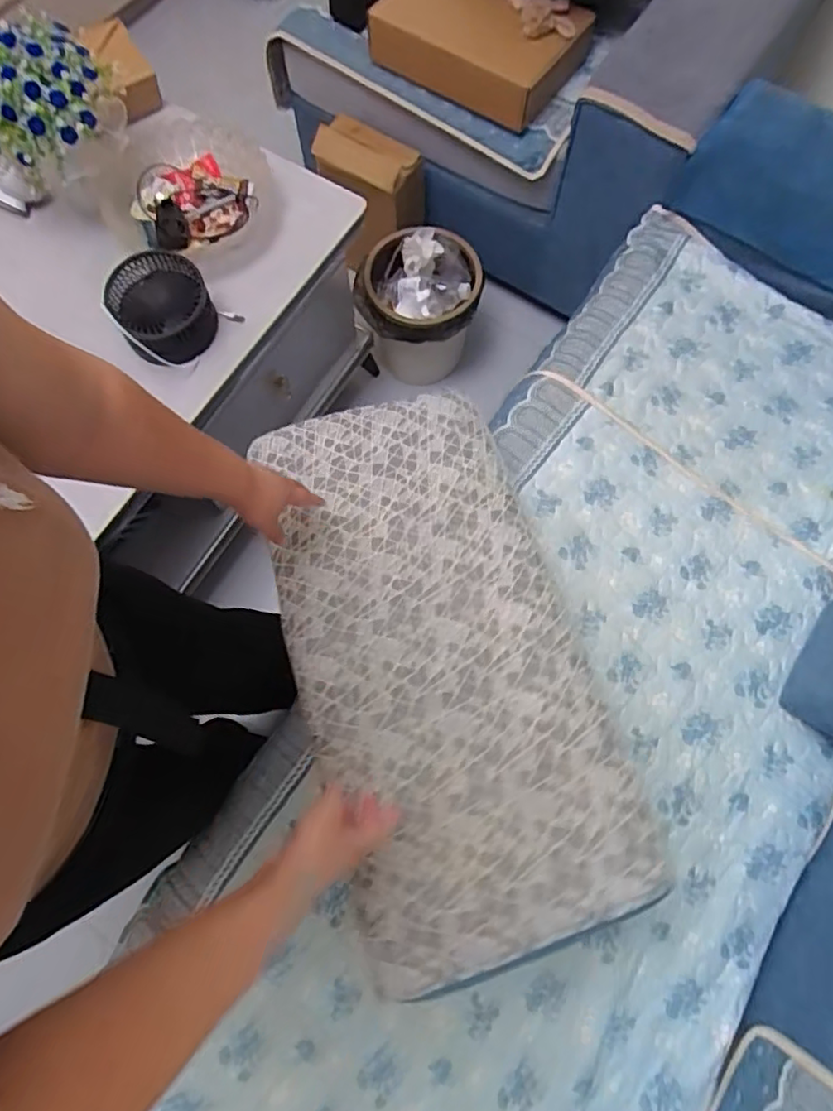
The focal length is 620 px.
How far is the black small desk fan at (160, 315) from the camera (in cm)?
98.6
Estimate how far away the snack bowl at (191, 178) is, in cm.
104.5
